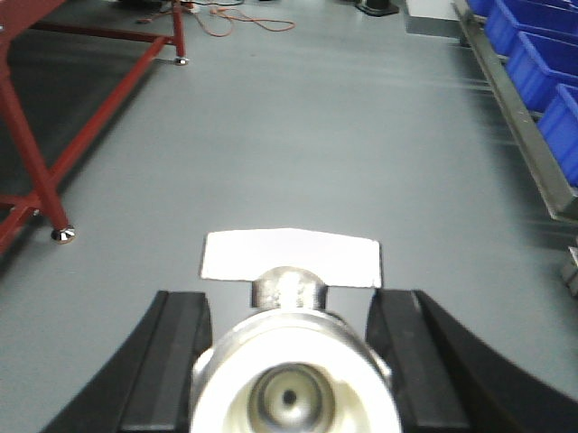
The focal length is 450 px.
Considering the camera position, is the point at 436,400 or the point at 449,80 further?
the point at 449,80

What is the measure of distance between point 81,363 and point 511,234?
1512mm

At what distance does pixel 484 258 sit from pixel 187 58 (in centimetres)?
179.6

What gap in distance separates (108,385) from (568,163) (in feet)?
5.162

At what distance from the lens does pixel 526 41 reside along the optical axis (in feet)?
5.677

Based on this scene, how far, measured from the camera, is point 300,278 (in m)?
0.201

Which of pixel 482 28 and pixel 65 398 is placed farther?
pixel 482 28

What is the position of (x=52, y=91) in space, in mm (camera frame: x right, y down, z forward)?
(-1121, -524, 2145)

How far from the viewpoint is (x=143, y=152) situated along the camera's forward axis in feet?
6.181

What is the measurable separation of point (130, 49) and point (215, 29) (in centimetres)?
52.8

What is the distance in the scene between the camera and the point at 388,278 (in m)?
1.501

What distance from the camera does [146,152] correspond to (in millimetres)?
1881

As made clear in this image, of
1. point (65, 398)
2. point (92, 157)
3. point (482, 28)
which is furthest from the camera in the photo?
point (482, 28)

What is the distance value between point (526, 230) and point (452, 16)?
5.318 feet

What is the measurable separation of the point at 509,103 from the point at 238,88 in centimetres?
124.2

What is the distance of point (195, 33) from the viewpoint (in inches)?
104.53

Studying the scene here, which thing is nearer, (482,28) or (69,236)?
(69,236)

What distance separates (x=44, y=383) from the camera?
1.200 m

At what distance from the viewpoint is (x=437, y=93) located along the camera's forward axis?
234.8cm

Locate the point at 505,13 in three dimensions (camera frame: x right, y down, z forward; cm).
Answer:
(93.9, -81.3, 195.0)

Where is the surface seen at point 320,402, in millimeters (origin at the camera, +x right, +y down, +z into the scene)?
(8, 50, 112)

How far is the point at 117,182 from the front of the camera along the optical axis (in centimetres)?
174.8

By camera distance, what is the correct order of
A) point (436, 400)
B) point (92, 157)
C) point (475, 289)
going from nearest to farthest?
point (436, 400) < point (475, 289) < point (92, 157)
